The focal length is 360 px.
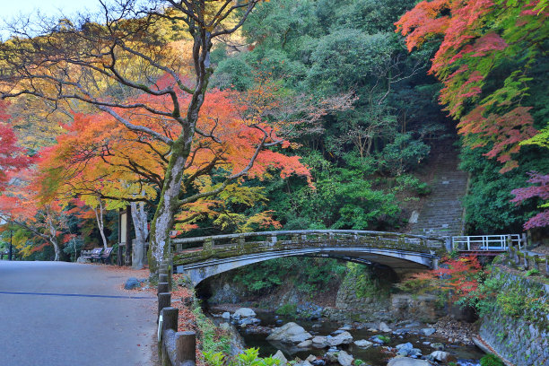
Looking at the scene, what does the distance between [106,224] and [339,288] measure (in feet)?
56.9

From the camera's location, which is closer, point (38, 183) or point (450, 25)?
point (38, 183)

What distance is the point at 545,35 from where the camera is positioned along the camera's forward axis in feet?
46.5

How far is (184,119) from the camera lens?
9.96 meters

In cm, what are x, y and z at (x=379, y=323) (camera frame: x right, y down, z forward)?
(477, 641, 1661)

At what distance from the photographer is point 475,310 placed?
1505 cm

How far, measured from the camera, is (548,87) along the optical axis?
50.9 feet

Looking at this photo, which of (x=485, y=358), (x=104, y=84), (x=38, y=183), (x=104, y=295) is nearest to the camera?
(x=104, y=295)

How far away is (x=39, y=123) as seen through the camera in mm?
20984

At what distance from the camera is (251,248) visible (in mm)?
12438

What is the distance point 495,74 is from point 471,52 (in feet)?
9.05

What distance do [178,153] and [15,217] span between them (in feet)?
71.6

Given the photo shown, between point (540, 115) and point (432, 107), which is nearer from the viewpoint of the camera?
point (540, 115)

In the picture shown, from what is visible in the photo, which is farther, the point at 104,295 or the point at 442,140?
the point at 442,140

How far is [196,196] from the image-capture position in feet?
35.3

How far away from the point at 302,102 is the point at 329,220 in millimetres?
6987

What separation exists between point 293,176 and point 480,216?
10.3 meters

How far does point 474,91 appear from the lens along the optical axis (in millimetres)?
15375

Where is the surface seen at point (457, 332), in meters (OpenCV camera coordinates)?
(7.25, 5.93, 14.45)

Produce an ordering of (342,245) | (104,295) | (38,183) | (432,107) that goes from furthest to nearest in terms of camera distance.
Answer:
(432,107)
(342,245)
(38,183)
(104,295)

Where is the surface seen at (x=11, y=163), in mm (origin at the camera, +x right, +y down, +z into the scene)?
(-8963, -657, 12383)

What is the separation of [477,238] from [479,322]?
5669 millimetres

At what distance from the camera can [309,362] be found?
38.1 feet
